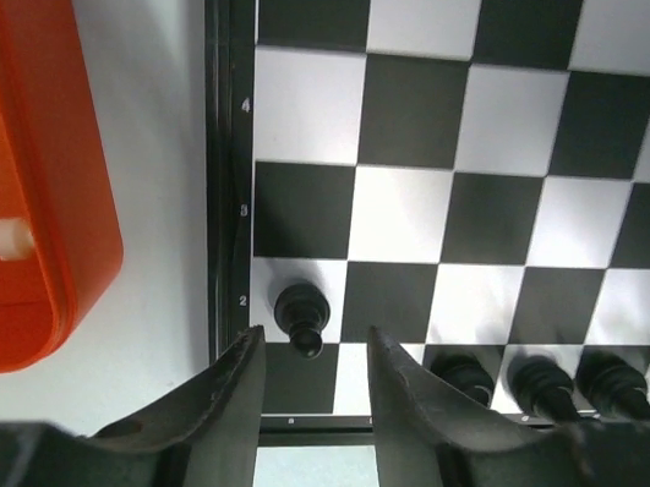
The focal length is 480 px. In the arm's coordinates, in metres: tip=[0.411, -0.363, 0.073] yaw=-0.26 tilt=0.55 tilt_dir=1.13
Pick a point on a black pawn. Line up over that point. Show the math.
Black pawn: at (301, 308)
Going straight down, the gripper lands at: (307, 292)
Gap right in the picture ≈ -0.003 m
Gap up in the picture ≈ -0.005 m
Picture right, in the arm's axes = (cos(yaw), sin(yaw)) = (cos(-0.26), sin(-0.26)) = (0.966, -0.257)
Picture up, in the arm's axes = (-sin(yaw), cos(yaw)) = (0.257, 0.966)
Move = gap right · picture right + gap up · picture up = -0.003 · (0.966, -0.257) + (-0.005) · (0.257, 0.966) = (-0.004, -0.004) m
New position = tip + move = (0.411, -0.363) + (-0.004, -0.004) = (0.407, -0.367) m
Length of the move = √((-0.004)² + (-0.004)²) = 0.006 m
Already lined up (within 0.02 m)? 0.006 < 0.02, so yes
